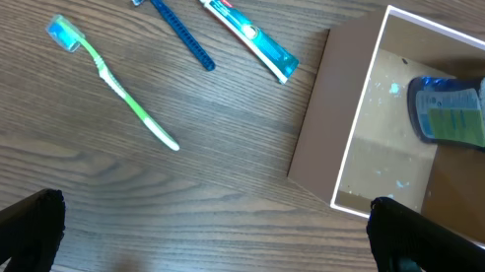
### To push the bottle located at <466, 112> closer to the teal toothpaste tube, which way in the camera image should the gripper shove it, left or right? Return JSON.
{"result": "left"}

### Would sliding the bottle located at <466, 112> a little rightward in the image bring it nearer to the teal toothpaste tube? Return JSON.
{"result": "no"}

